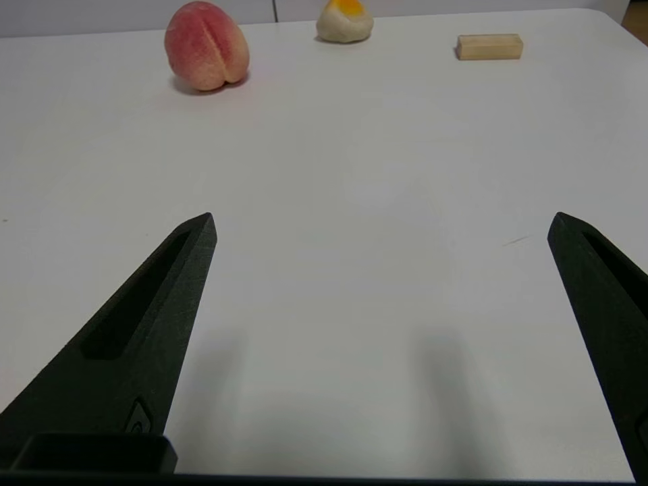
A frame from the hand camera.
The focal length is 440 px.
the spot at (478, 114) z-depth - 0.371 m
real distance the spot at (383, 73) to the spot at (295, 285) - 0.288 m
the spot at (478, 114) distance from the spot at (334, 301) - 0.234 m
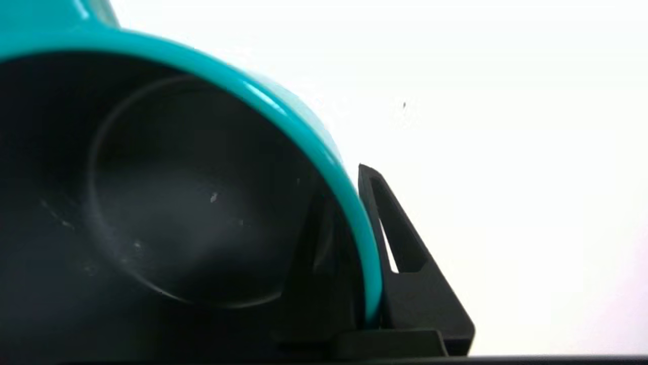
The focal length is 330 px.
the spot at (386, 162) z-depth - 0.138 m
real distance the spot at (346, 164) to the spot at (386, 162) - 0.017 m
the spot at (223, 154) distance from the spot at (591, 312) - 0.166 m
